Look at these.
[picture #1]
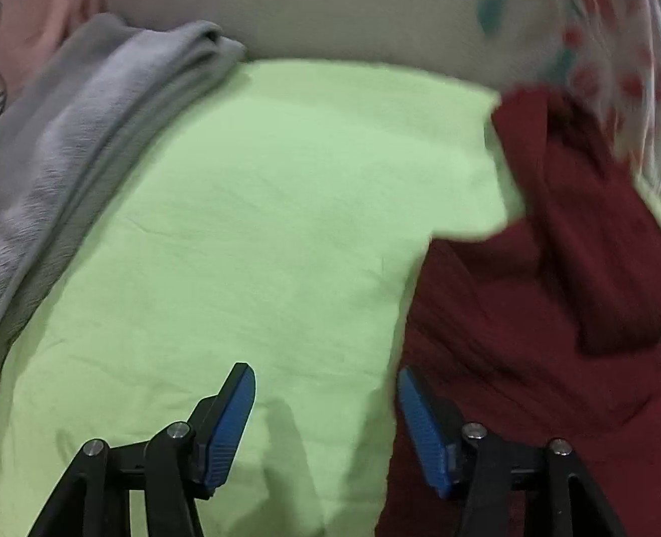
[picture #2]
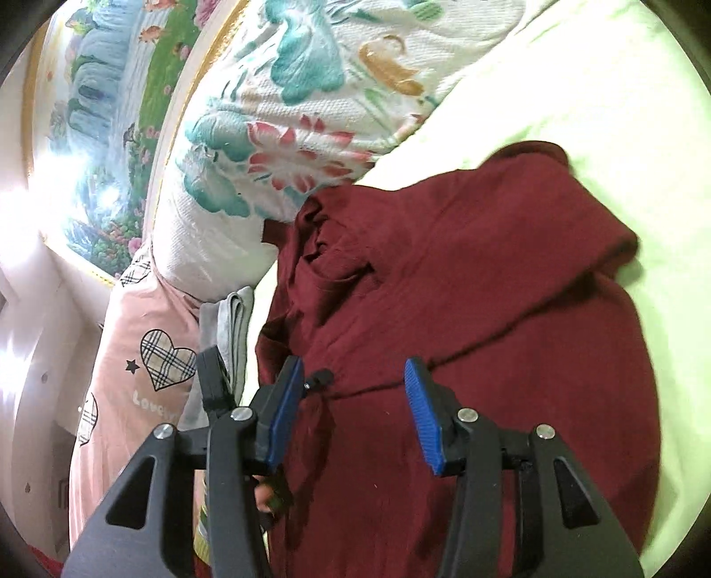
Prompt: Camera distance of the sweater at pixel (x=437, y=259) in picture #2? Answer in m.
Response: approximately 0.224 metres

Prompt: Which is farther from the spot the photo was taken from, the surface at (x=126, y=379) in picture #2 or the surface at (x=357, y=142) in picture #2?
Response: the surface at (x=126, y=379) in picture #2

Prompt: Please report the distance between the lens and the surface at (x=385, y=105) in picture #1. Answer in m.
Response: approximately 0.254 metres

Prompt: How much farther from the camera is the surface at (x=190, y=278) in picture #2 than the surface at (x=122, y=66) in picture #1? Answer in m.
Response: 0.471 metres

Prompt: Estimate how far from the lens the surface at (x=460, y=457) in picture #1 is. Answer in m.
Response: approximately 0.064 metres

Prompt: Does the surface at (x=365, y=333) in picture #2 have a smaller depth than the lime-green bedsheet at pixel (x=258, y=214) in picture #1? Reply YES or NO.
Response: NO

